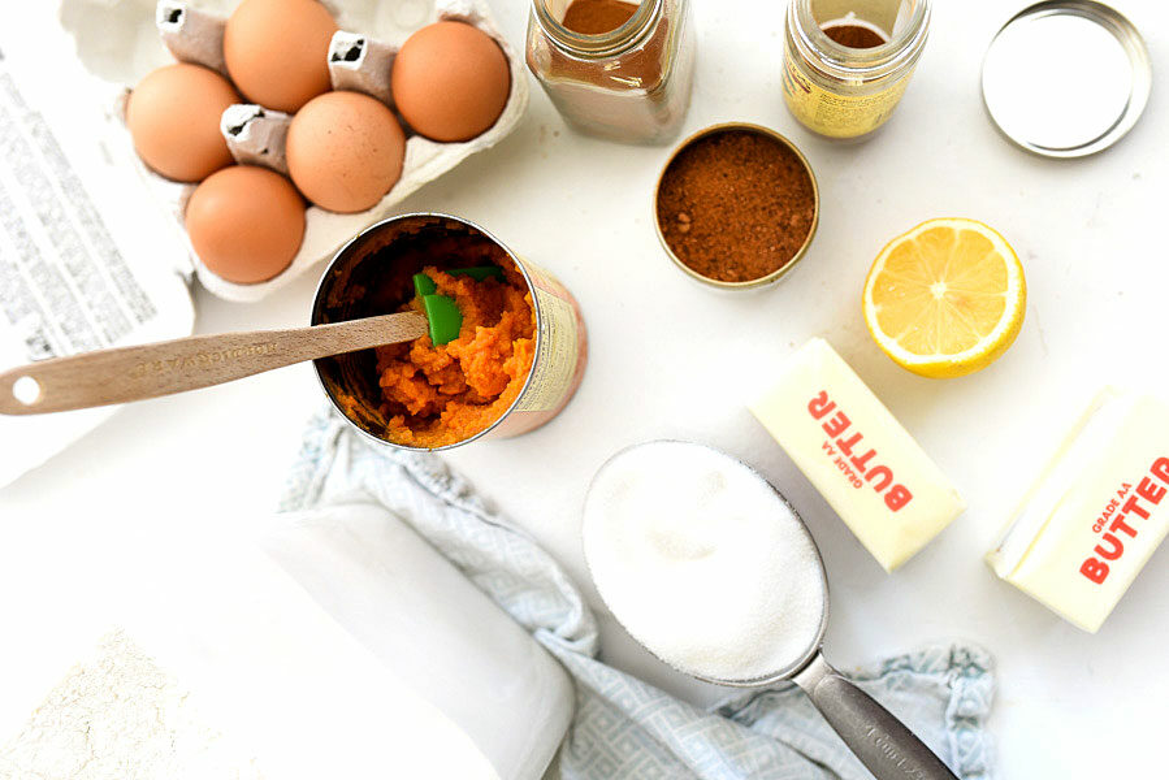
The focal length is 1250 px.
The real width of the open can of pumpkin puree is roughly 7.9 centimeters.
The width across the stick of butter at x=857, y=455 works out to 3.6 centimeters.
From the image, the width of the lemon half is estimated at 5.8 centimeters.
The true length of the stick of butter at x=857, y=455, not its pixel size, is 7.9 centimeters.
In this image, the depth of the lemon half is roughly 43.4 centimeters.
